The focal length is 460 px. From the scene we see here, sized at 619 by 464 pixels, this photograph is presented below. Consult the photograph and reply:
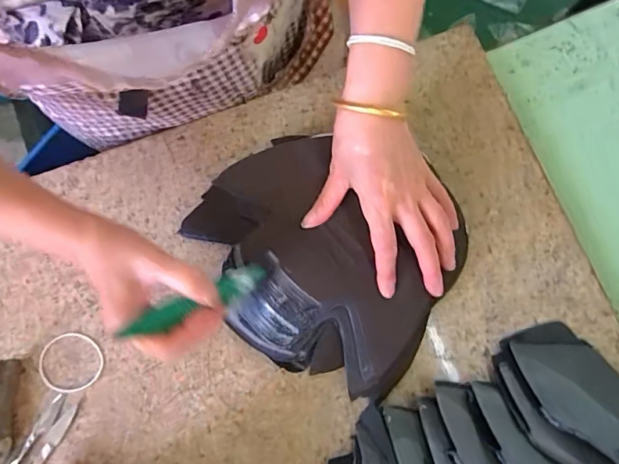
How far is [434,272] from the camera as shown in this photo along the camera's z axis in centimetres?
37.6

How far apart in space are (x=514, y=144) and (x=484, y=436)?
26.4cm

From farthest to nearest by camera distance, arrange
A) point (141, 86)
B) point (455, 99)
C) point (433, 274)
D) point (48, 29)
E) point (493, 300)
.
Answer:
point (455, 99)
point (493, 300)
point (433, 274)
point (48, 29)
point (141, 86)

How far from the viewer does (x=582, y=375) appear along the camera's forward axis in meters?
0.384

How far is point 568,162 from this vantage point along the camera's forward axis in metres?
0.463

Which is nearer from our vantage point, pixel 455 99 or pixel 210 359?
pixel 210 359

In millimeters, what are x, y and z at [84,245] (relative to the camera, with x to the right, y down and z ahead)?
(-167, 10, 340)

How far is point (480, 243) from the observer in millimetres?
425

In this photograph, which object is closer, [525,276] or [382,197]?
[382,197]

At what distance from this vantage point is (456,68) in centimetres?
46.6

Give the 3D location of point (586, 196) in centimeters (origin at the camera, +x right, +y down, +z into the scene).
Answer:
(27.2, -3.5, 45.7)

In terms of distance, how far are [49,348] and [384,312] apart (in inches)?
12.08

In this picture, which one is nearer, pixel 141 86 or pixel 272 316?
pixel 141 86

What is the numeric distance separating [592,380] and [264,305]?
277mm

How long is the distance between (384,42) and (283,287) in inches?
7.92

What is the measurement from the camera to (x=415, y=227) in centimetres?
36.2

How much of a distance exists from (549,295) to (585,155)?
6.08 inches

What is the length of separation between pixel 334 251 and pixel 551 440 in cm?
21.9

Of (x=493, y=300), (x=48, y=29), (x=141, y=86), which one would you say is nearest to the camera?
(x=141, y=86)

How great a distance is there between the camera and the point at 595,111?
467mm

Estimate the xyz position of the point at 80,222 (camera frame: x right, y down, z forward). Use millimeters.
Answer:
(-167, -7, 335)

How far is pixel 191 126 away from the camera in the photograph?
1.526ft

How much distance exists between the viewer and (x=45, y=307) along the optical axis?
1.415 feet
